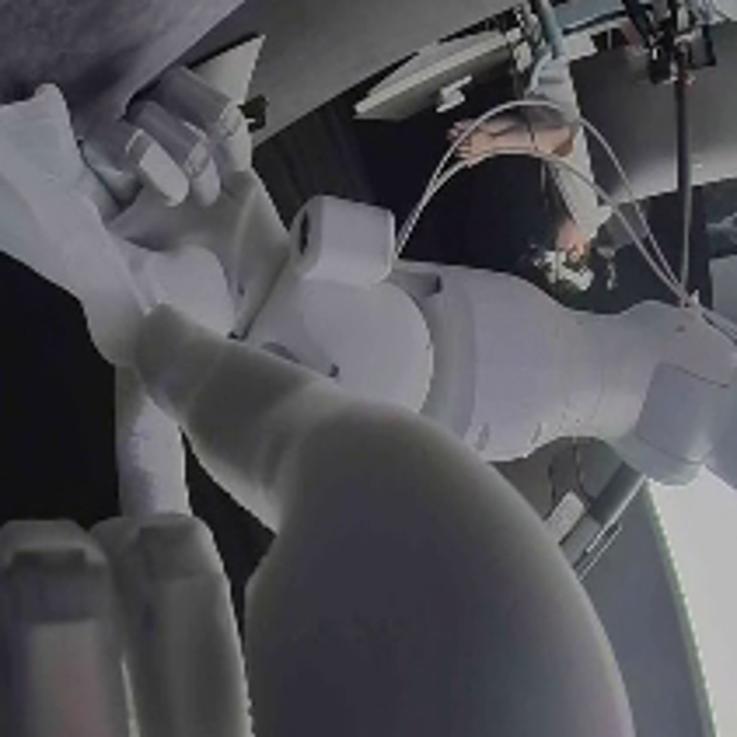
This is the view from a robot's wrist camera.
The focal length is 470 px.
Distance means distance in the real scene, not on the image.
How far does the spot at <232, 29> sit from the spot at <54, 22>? It's about 15.1 cm.
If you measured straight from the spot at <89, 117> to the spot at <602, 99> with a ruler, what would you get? 123.7 cm
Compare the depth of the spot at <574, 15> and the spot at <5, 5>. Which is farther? The spot at <574, 15> is further.
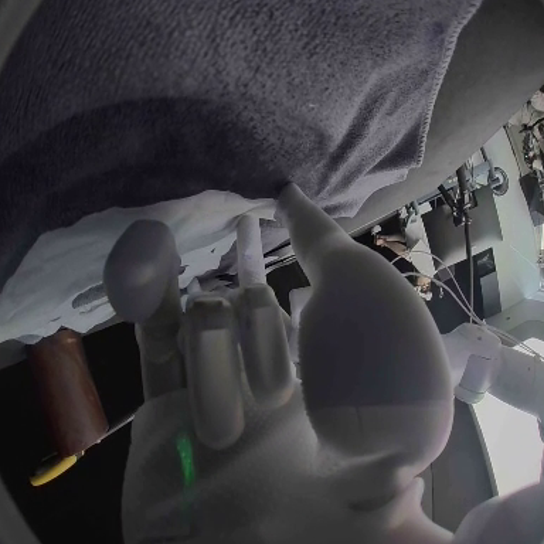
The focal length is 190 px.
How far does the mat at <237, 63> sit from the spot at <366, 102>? It's about 5.7 cm.
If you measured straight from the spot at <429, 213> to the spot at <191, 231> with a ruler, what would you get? 134.6 cm
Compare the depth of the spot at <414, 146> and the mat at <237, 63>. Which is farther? The spot at <414, 146> is further.
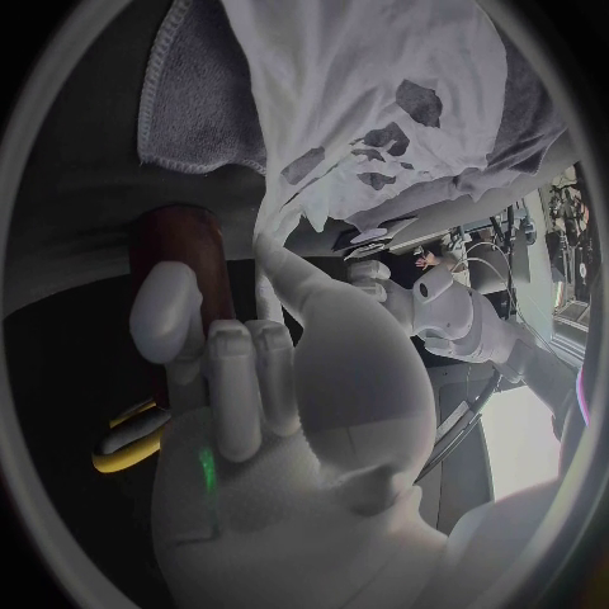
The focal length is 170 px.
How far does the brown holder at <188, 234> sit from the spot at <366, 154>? It's about 13.4 cm.
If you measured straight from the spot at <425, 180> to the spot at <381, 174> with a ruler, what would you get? 6.8 cm
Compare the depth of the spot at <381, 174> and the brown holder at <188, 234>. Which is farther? The spot at <381, 174> is further.
